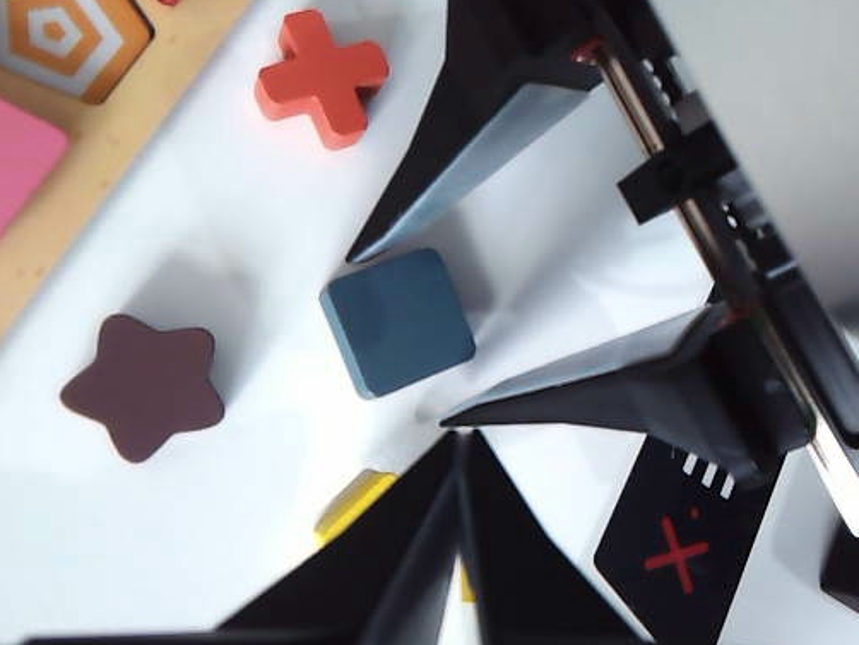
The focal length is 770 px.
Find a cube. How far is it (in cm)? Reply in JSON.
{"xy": [399, 324], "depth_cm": 22.1}
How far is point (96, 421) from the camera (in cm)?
19.5
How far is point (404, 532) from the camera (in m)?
0.09
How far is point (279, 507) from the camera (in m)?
0.21
